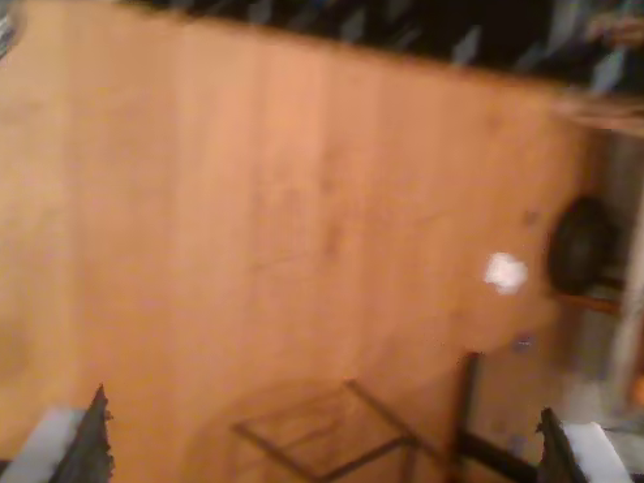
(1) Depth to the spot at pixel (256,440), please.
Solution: approx. 91.0cm
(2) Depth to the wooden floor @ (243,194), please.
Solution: approx. 75.4cm
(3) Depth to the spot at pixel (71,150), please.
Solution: approx. 57.2cm
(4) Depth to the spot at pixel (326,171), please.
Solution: approx. 84.8cm
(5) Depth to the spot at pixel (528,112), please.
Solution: approx. 116.6cm
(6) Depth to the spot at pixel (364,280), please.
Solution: approx. 99.0cm
